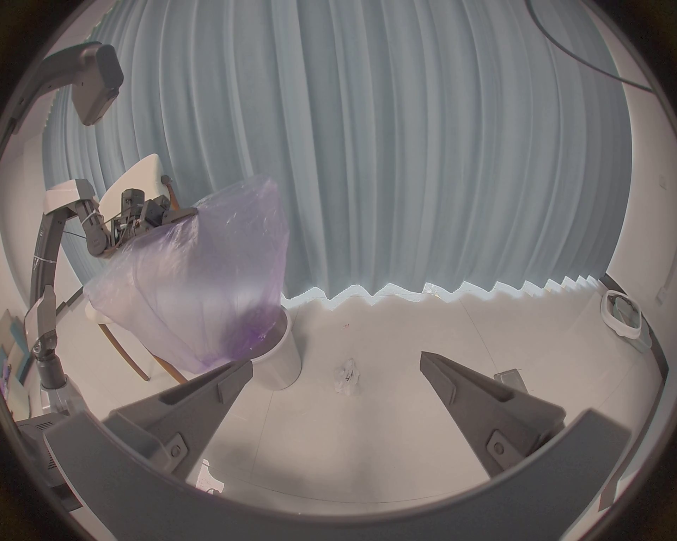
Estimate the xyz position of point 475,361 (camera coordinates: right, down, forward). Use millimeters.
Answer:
(512, 335, 538)

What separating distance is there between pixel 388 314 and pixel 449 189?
1.825 ft

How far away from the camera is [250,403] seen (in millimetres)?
467

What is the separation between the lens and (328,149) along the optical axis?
54.5cm

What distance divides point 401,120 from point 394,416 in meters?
0.897

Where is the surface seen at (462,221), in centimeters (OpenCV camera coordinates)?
(50.3, -20.2, 63.6)

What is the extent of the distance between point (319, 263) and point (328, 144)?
473 millimetres

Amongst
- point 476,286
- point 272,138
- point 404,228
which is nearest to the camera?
point 272,138

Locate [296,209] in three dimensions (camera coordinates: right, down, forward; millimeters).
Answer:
(-164, -246, 695)

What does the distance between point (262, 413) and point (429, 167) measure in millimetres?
959

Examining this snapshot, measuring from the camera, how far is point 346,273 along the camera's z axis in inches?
32.66

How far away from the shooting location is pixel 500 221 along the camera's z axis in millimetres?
613

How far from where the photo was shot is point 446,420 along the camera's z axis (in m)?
0.397

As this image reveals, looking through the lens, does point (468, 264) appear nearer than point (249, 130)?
No

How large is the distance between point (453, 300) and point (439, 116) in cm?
78.3

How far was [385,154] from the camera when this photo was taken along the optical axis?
0.523 meters

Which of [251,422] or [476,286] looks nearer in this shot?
[251,422]

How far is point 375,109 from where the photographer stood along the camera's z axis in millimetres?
438

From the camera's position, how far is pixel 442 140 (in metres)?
0.474

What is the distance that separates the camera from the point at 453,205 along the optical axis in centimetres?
60.3

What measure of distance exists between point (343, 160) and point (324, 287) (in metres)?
0.548

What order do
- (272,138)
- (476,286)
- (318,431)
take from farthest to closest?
1. (476,286)
2. (272,138)
3. (318,431)
